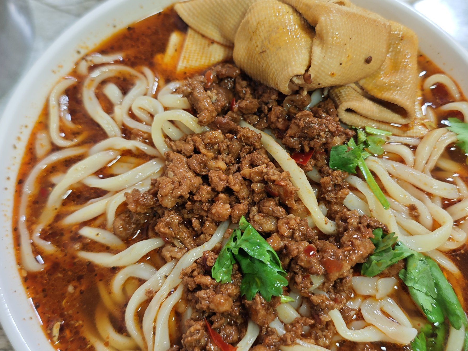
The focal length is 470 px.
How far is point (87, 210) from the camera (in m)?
0.193
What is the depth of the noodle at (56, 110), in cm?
21.4
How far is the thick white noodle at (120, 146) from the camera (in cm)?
20.5
